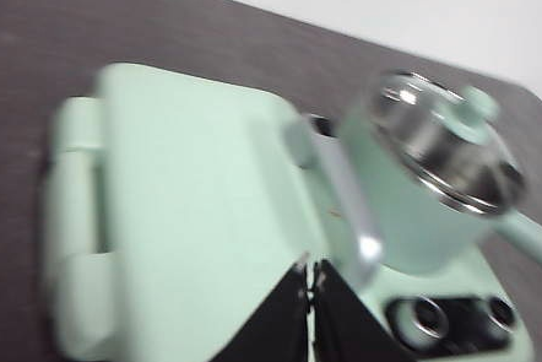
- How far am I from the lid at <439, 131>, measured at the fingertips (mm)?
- Approx. 335 millimeters
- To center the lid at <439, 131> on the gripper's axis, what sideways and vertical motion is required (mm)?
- 101 millimeters right; 73 millimeters down
